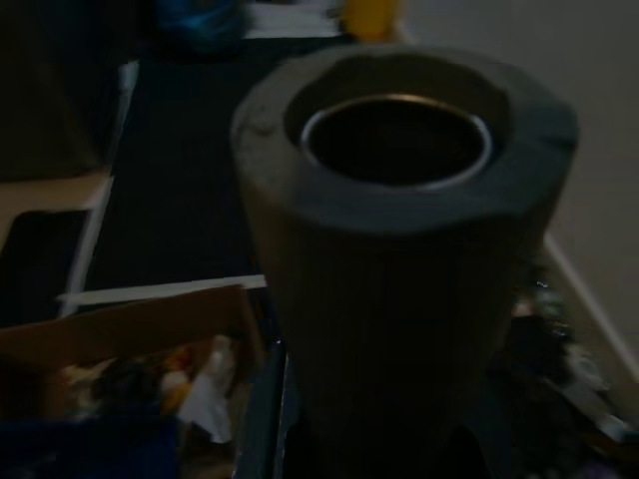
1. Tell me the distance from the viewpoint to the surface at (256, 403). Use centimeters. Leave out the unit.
6.7
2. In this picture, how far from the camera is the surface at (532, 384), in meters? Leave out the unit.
0.810
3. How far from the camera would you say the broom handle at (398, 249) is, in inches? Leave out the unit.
1.5
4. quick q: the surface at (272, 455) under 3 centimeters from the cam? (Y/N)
N
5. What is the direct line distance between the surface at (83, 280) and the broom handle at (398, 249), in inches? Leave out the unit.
40.7
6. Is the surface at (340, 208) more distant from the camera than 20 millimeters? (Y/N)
Y
